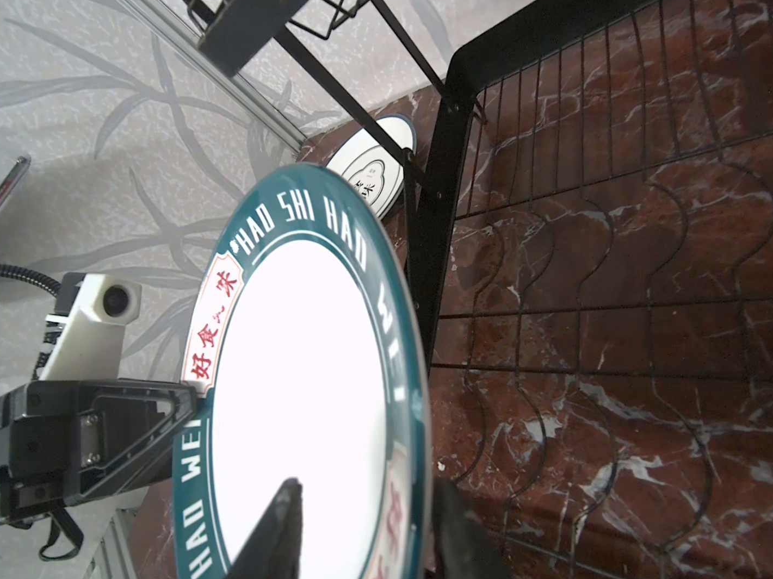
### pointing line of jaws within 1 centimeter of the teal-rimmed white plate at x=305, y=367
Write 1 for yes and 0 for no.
0

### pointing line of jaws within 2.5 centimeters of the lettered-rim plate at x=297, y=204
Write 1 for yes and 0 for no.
0

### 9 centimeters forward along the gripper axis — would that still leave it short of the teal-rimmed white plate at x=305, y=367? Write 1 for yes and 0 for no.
0

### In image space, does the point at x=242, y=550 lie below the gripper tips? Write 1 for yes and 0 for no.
1.

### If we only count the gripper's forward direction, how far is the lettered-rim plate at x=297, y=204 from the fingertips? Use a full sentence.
Moving straight along its axis, the tool tip reaches the level of the lettered-rim plate at x=297, y=204 after 9.4 centimeters.

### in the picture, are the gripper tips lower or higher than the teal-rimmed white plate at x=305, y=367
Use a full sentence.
In the picture, the gripper tips appear lower than the teal-rimmed white plate at x=305, y=367.

